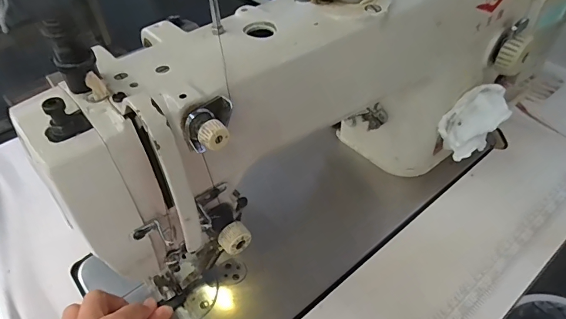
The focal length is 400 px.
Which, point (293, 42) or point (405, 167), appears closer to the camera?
point (293, 42)

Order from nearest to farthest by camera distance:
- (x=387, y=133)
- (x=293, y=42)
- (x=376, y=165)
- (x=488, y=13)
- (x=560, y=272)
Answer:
(x=293, y=42), (x=488, y=13), (x=387, y=133), (x=376, y=165), (x=560, y=272)

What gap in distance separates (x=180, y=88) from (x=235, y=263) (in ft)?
0.727

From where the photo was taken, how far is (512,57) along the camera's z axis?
0.374m

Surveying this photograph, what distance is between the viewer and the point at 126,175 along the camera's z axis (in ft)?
0.686

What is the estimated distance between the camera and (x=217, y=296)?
14.42 inches

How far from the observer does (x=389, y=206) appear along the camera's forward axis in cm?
45.8

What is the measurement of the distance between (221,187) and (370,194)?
0.812 ft

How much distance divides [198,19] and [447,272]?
236.5 cm

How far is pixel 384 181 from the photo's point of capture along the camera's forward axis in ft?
1.537

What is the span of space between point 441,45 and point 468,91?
0.106 metres

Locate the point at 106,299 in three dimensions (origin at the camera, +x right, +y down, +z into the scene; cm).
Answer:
(-14.1, 11.2, 32.0)

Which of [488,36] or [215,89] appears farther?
[488,36]

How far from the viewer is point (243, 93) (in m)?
0.235

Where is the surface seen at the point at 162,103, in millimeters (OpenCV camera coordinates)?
(-63, -30, 211)

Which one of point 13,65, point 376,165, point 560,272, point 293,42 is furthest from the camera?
point 13,65

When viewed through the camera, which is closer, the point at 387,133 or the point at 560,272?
the point at 387,133

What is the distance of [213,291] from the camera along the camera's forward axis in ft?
1.212

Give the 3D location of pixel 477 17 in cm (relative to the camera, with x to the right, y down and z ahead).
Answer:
(16.4, -11.9, 34.3)

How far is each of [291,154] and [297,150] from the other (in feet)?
0.037

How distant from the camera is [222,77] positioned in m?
0.225

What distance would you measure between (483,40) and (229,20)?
24.6 centimetres

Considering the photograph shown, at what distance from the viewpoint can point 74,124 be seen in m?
0.196
